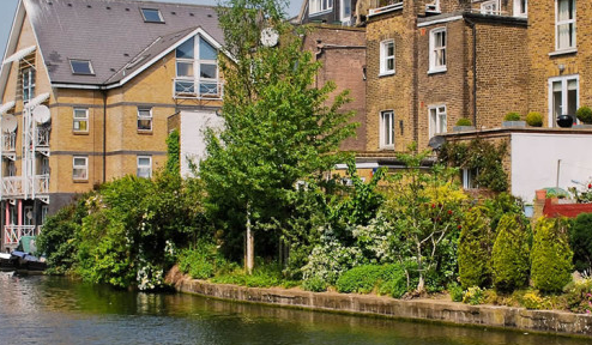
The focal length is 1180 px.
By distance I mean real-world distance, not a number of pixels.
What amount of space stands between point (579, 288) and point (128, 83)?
1463 inches

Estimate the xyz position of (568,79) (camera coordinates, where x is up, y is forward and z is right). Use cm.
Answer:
(299, 3745, 880)

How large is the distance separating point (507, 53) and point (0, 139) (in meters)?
34.1

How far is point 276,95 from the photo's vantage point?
115 ft

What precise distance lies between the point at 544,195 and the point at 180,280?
1299cm

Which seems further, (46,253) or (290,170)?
(46,253)

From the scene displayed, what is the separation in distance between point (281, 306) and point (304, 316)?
278 centimetres

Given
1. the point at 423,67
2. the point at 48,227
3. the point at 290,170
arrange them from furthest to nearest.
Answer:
the point at 48,227, the point at 423,67, the point at 290,170

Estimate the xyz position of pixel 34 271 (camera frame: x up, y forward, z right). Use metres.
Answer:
(-4.39, 53.55, -11.66)

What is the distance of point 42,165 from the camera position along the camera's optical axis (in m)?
60.5

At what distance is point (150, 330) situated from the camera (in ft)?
93.1

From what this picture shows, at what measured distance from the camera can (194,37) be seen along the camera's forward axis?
197ft

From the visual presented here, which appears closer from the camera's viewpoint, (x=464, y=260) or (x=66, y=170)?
(x=464, y=260)

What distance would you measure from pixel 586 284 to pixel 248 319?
888 cm

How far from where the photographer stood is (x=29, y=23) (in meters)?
62.0

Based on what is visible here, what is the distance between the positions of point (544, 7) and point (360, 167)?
823 cm

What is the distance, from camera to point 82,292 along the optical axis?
4115 cm

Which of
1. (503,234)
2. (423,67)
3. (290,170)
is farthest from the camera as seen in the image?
(423,67)

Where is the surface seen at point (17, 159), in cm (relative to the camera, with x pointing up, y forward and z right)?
(69, 6362, -1479)

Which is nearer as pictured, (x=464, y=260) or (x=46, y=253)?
(x=464, y=260)

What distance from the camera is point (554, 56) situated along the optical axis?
3779cm

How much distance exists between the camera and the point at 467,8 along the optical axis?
146 feet

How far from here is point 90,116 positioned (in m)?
59.6
